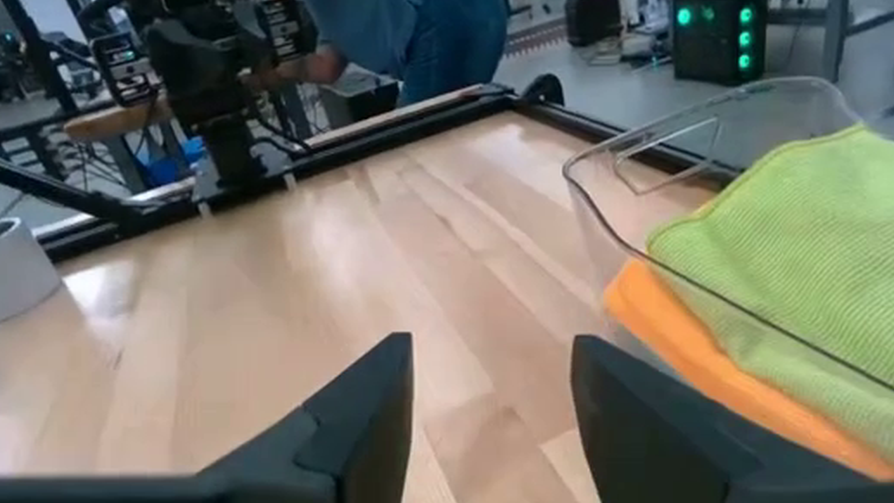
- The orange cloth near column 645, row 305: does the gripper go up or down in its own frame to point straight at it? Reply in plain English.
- For pointing at the orange cloth near column 645, row 305, the required vertical shift in the end effector's frame is down.
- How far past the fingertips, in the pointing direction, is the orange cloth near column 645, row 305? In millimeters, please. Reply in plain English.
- Counting only the direction the gripper points, the orange cloth near column 645, row 305 is ahead of the jaw tips by 169 millimeters.
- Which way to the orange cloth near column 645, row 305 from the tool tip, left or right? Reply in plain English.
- With the gripper as reference, the orange cloth near column 645, row 305 sits to the right.
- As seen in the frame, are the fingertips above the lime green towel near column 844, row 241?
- No.
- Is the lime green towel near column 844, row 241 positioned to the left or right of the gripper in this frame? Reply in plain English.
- To line up with the lime green towel near column 844, row 241, the gripper must shift right.
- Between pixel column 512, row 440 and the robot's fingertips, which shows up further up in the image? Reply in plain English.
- The robot's fingertips are further up in the image.
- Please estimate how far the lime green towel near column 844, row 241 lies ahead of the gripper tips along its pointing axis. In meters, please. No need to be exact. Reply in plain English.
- Moving straight along its axis, the tool tip reaches the level of the lime green towel near column 844, row 241 after 0.13 meters.
